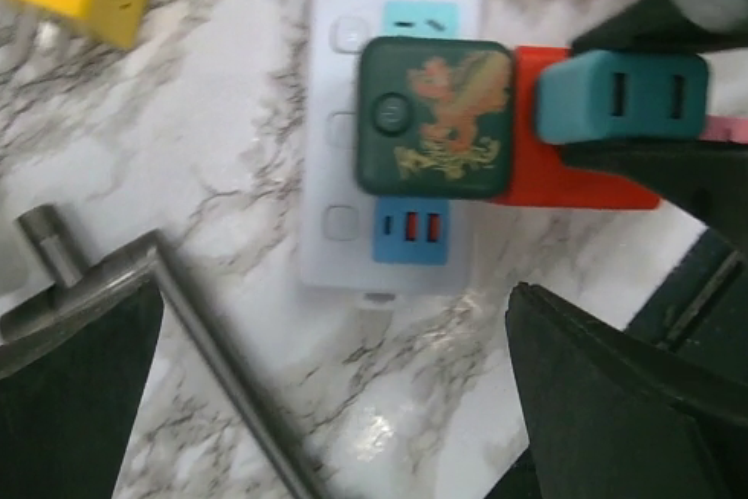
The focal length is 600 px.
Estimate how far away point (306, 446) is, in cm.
31.2
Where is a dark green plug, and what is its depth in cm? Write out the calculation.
Position in the image: (434, 96)
Edges: (357, 114), (513, 122)
Span in pixels = √((513 − 357)² + (122 − 114)²) = 156 px
Real span ≈ 5.5 cm
Depth = focal length × real span ÷ span in pixels = 600 × 5.5 ÷ 156 = 21.2 cm
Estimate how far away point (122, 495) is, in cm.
31.1
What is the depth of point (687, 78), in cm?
17.5
